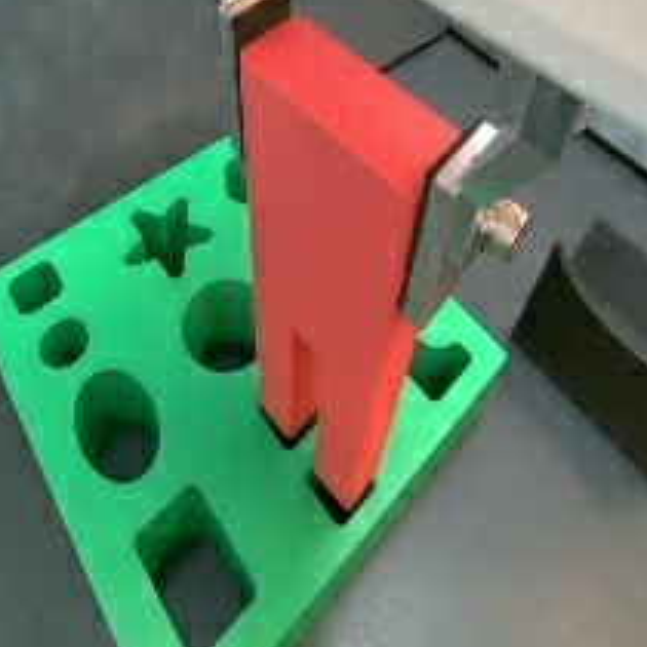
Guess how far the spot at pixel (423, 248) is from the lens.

The camera is 118 mm from the spot at pixel (423, 248).

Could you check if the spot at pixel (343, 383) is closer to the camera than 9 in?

Yep.

